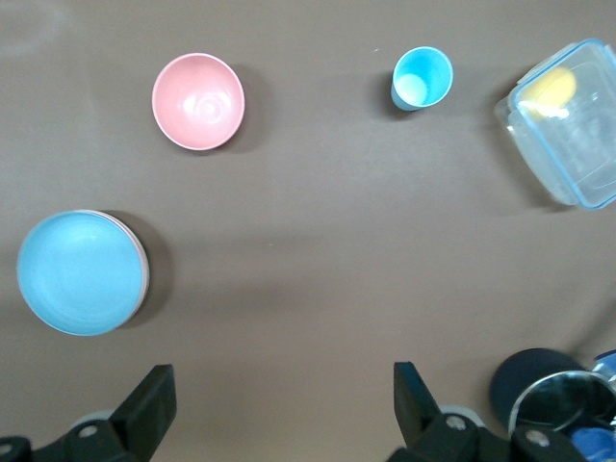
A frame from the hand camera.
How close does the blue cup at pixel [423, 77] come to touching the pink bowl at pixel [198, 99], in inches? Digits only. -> 9
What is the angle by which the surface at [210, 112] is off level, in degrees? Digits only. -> 1
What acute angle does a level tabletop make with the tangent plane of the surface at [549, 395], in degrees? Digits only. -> 4
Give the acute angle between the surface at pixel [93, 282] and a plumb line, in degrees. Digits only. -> 87
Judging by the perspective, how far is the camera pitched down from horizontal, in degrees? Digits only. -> 84
